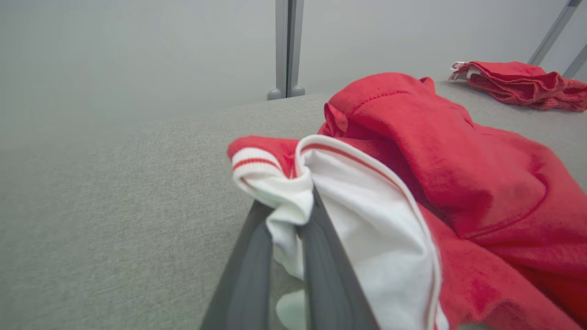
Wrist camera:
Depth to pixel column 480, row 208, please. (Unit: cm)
It's roughly 11.0 centimetres from the lens.

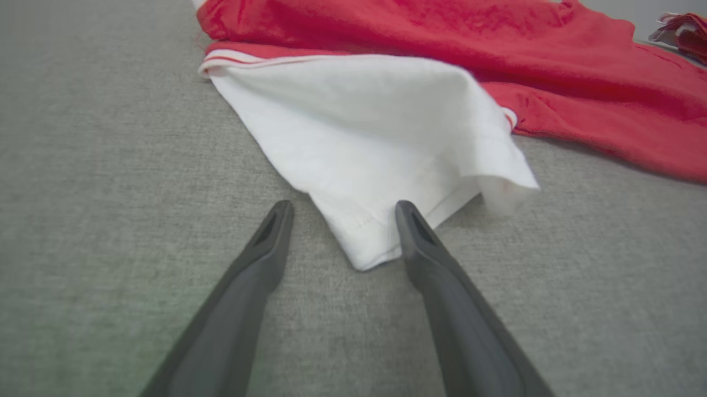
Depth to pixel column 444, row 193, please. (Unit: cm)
It's roughly 11.0 centimetres from the lens.

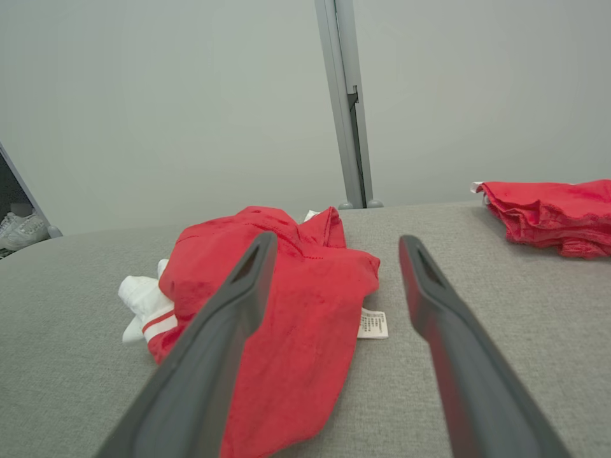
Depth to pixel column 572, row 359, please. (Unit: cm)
It's roughly 17.6 centimetres from the lens.

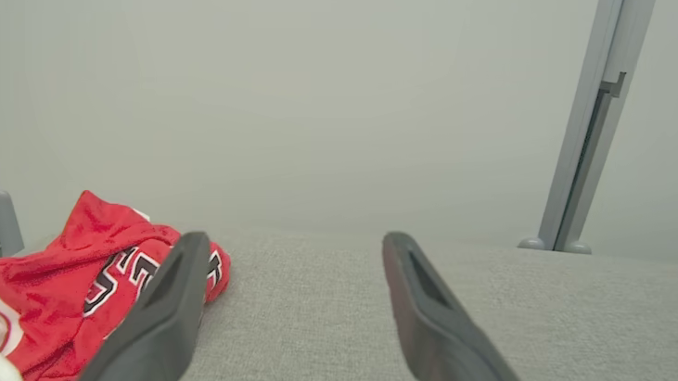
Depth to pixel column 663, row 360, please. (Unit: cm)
It's roughly 29.0 centimetres from the lens.

